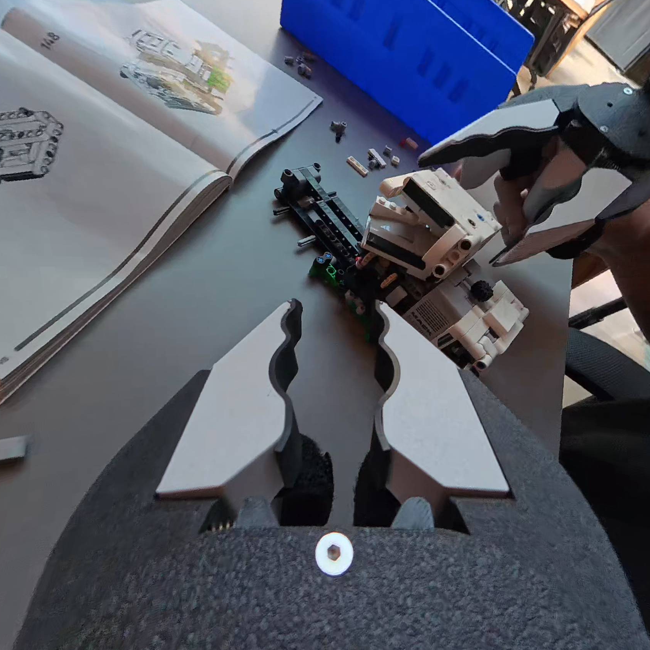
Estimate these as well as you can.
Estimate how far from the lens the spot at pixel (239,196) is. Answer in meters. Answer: Approx. 0.250 meters
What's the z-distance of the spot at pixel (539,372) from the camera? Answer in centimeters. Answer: Approx. 28.0 centimeters
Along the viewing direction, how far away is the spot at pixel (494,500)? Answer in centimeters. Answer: Approx. 5.9 centimeters
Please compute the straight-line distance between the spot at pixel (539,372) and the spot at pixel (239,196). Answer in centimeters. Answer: Approx. 30.6 centimeters
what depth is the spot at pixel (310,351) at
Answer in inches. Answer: Approx. 8.2 inches
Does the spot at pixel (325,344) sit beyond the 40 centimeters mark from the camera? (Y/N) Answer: N
